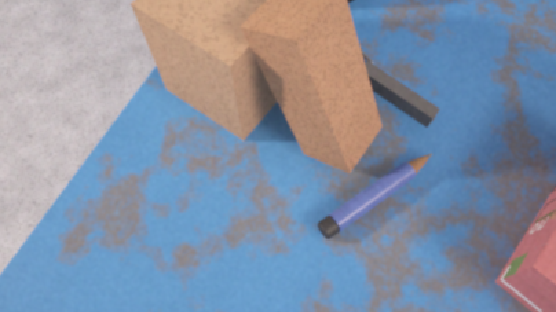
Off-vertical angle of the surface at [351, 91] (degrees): 24
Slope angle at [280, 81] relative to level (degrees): 90
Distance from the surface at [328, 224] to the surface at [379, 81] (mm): 118
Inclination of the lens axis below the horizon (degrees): 66
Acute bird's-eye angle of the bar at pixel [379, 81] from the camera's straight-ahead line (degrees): 47
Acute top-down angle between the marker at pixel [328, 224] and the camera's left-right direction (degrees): 34
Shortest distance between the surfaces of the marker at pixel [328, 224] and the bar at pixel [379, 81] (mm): 24
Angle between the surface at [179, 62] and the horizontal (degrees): 90
